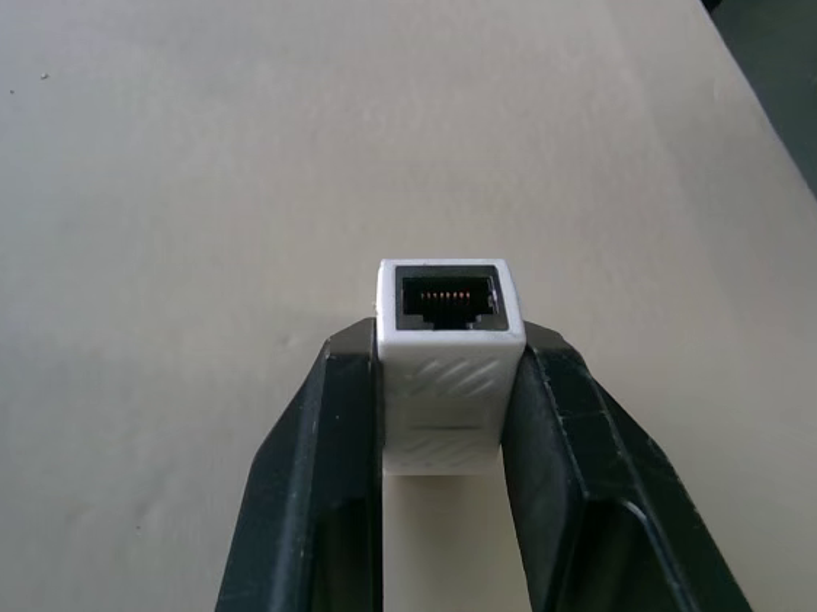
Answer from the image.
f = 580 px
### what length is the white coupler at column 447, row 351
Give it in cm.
roughly 3.6 centimeters

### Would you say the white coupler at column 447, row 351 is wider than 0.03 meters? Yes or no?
no

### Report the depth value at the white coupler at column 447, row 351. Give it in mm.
roughly 79 millimeters

